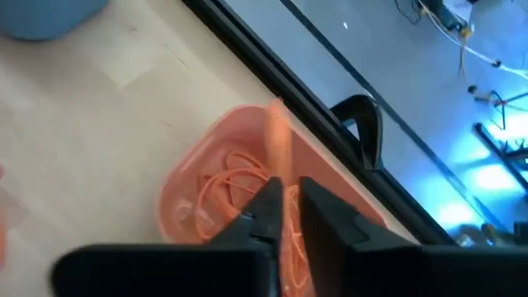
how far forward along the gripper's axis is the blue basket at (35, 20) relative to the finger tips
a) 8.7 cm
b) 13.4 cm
a

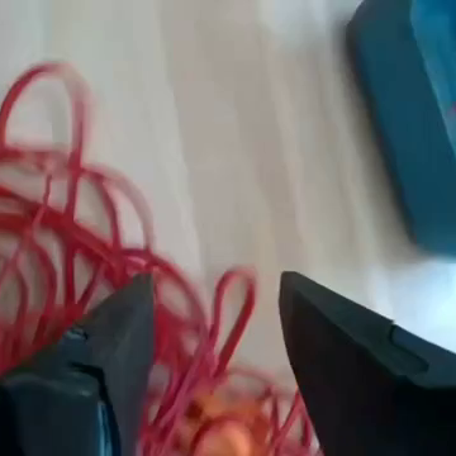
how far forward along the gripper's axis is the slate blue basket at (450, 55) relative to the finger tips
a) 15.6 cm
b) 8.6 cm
a

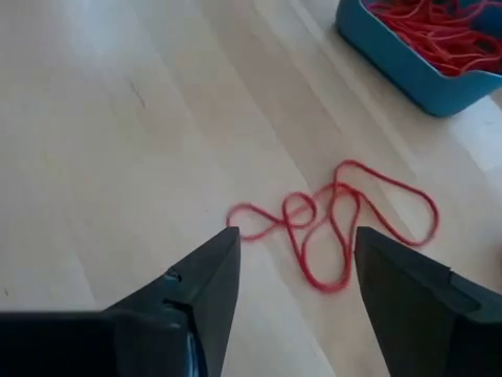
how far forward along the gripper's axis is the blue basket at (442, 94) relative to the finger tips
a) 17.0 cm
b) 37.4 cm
a

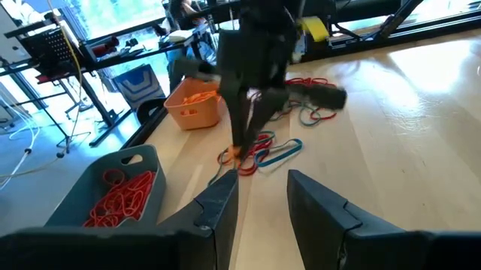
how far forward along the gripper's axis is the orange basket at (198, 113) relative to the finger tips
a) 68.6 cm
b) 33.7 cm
b

